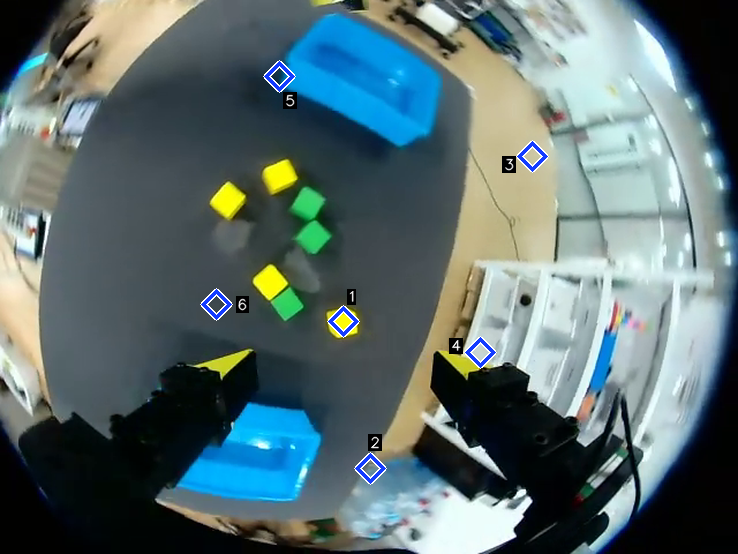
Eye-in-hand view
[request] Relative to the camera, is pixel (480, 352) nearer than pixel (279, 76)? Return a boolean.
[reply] false
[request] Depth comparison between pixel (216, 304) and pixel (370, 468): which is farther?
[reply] pixel (370, 468)
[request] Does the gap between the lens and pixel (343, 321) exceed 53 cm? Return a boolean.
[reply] false
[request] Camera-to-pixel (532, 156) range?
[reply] 188.6 cm
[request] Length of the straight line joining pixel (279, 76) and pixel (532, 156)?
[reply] 274.8 cm
